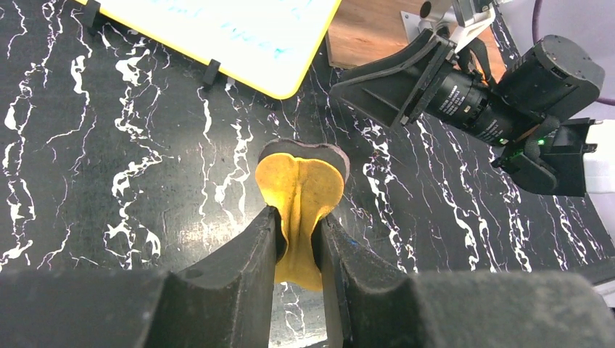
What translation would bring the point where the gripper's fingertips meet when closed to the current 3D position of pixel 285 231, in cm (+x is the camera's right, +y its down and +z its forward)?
(-0.4, 0.5, -2.1)

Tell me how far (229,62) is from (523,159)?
0.358 meters

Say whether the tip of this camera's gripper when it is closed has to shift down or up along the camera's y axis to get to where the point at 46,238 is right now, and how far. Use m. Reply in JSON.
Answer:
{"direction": "down", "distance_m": 0.041}

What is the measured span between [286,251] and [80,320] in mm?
106

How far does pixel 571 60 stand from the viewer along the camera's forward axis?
278mm

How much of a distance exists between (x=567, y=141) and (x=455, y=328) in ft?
1.247

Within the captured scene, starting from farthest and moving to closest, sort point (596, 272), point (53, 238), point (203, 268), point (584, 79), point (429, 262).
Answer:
point (596, 272) > point (429, 262) > point (53, 238) > point (584, 79) > point (203, 268)

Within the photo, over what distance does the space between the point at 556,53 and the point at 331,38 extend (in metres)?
0.324

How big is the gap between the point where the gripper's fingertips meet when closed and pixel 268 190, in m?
0.032

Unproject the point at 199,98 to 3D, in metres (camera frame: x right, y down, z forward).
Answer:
(-0.133, -0.102, 0.406)

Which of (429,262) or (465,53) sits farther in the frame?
(429,262)

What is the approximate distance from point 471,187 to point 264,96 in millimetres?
377

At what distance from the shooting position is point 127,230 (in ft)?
1.062

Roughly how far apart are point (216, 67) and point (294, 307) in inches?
12.07

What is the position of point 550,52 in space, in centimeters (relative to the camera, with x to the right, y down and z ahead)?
(22.2, -11.1, 27.6)

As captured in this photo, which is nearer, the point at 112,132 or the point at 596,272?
the point at 112,132

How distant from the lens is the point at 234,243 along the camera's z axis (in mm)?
100

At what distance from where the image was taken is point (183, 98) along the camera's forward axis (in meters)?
0.398

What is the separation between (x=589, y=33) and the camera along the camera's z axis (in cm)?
68.3

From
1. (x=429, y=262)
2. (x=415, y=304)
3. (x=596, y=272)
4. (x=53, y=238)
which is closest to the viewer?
(x=415, y=304)

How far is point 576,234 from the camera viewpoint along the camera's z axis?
0.587m

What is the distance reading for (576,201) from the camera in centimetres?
62.4

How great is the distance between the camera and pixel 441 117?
353mm

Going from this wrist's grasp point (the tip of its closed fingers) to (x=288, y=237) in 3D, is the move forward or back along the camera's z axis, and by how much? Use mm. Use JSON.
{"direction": "back", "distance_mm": 18}

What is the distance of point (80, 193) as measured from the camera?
1.050 ft

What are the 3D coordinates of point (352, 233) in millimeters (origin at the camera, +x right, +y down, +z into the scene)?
(68, 74, 418)

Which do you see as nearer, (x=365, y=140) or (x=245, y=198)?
(x=245, y=198)
